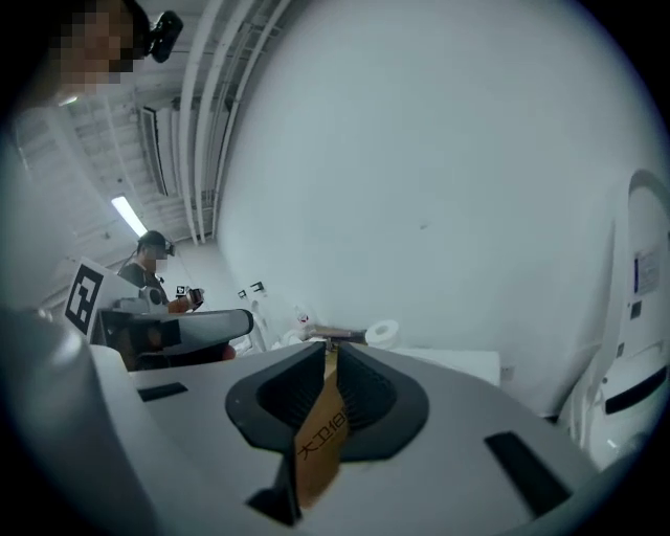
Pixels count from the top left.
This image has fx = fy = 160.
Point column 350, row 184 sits 56 cm from the camera.
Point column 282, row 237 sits 101 cm from the camera.
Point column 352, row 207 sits 59 cm from the camera.
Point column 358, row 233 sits 61 cm from the camera.
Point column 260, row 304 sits 115 cm from the camera.
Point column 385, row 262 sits 57 cm from the camera.
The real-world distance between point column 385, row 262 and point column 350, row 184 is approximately 32 cm.
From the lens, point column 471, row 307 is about 41 cm away.
